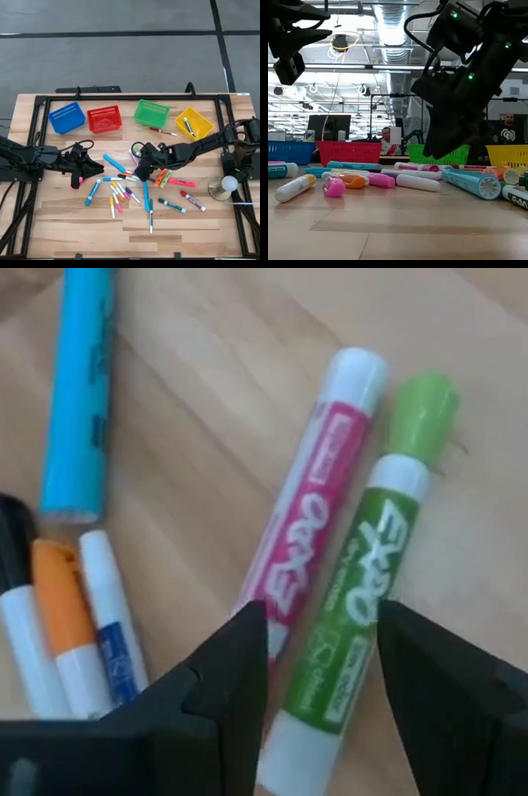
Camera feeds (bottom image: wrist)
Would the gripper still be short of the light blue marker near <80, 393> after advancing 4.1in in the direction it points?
No.
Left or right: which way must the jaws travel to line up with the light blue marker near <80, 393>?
My answer: left.
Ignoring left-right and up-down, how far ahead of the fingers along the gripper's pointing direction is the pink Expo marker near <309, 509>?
Close to 2.9cm.
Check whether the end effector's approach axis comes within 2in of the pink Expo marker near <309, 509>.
Yes.
